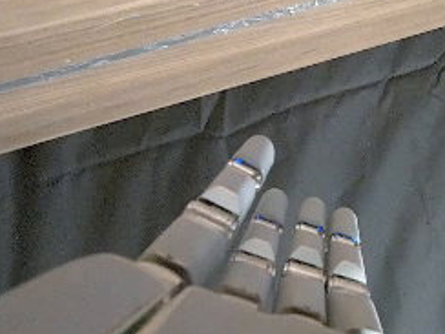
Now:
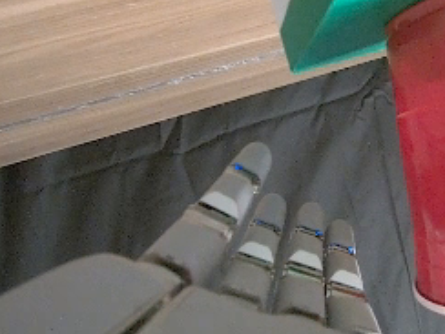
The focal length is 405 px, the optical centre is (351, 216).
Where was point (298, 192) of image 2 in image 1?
[358, 184]
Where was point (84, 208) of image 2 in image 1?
[111, 201]
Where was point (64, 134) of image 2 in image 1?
[84, 106]
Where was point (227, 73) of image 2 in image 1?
[290, 24]
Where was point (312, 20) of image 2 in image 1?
out of view
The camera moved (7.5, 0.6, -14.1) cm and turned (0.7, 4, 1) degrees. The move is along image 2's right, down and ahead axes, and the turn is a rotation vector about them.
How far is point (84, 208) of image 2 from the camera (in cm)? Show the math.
In image 1: (111, 201)
Lens distortion: small
Without the rotation = (111, 201) rotated by (-0.7, -4, -1) degrees = (71, 210)
Disparity in x = 71 - 84 = -13 px
Pixels from centre = 71 - 351 = -280 px
Depth = (focal length · move right - pixels from centre · move ahead) / disparity = (405 · 7.5 - (-280) · (-14.1)) / (-13) = (3037.5 - 3948) / (-13) = -910.5 / (-13) = 70.0 cm
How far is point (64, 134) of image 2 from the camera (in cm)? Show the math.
In image 1: (84, 106)
Lens distortion: small, but non-square pixels can throw off triangulation
Depth by eye ≈ 57.1 cm
